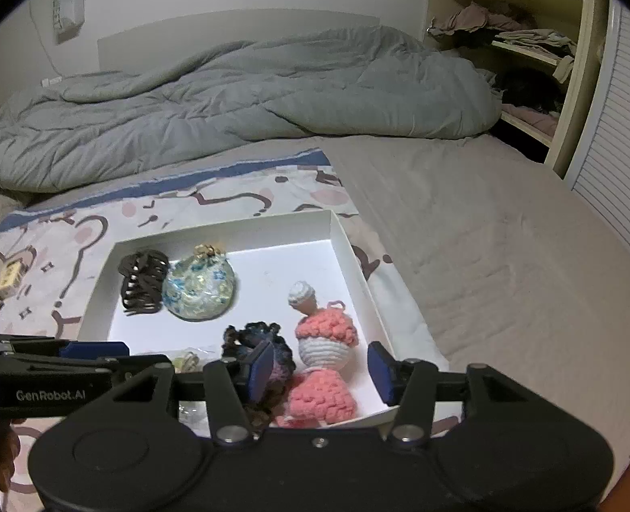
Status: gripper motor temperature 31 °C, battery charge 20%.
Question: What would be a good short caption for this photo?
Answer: Gripper over a tray of trinkets

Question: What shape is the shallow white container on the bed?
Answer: It is rectangular with low, raised sides.

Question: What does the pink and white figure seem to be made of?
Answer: Crocheted yarn

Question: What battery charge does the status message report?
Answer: The battery charge is reported as 20%.

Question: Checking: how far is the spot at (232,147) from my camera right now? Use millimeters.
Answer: 688 mm.

